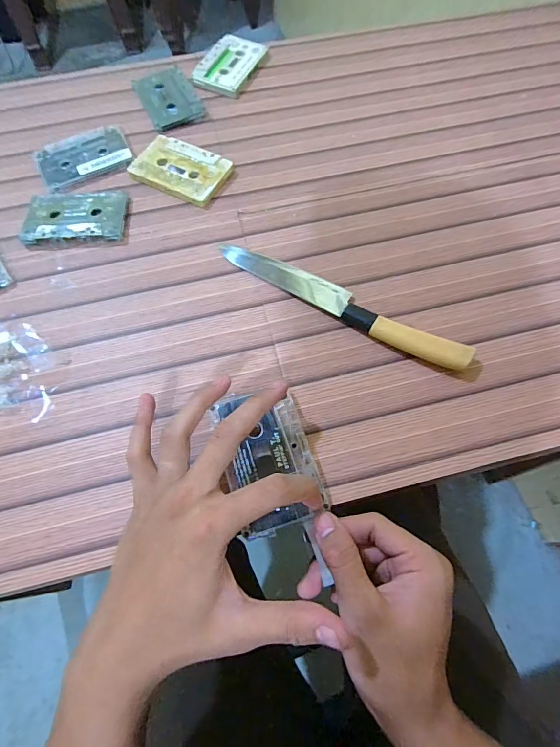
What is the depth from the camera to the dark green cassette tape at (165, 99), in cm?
47.2
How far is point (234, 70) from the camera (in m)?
0.49
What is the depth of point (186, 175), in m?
0.41
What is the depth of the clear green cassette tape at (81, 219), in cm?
39.7
